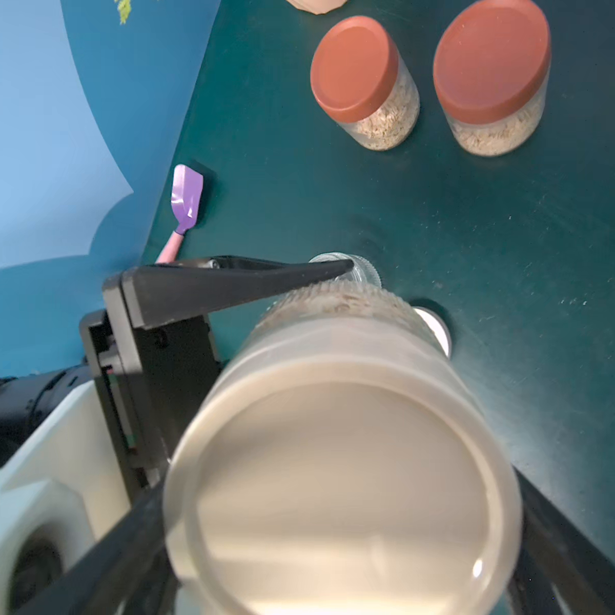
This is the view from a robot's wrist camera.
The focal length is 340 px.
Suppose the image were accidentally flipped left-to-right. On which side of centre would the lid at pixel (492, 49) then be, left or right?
left
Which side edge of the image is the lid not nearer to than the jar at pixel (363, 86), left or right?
left
